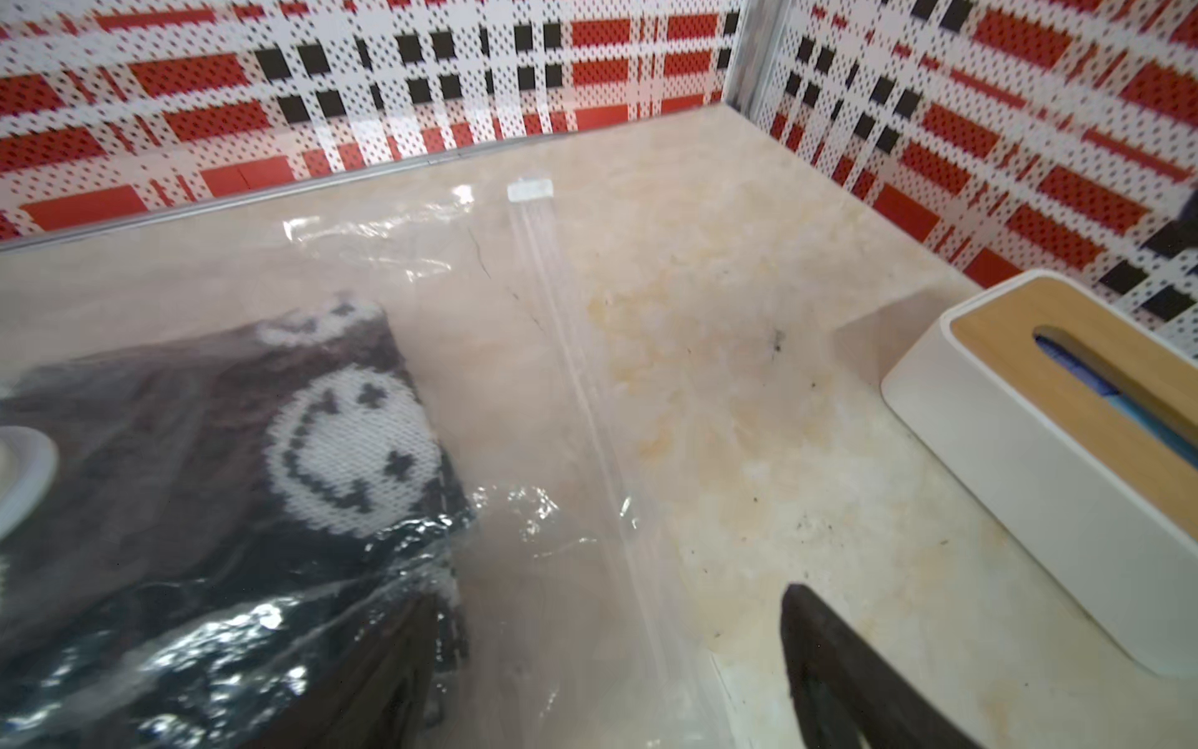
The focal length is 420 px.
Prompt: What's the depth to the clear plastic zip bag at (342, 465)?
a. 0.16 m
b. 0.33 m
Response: a. 0.16 m

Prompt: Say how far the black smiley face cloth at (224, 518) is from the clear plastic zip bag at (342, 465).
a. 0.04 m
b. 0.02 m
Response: a. 0.04 m

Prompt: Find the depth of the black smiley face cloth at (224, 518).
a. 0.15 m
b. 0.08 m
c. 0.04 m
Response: a. 0.15 m

